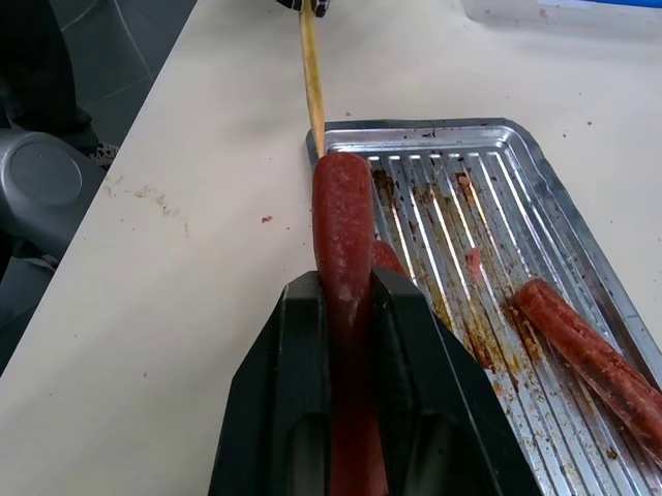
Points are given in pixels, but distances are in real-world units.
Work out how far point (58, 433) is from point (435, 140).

22.7 centimeters.

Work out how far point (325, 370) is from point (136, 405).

12.1 centimeters.

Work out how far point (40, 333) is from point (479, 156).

23.6 centimeters.

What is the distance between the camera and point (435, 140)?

24.0 centimeters.

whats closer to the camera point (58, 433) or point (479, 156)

Point (58, 433).

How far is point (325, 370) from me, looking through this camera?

6.2 centimeters.

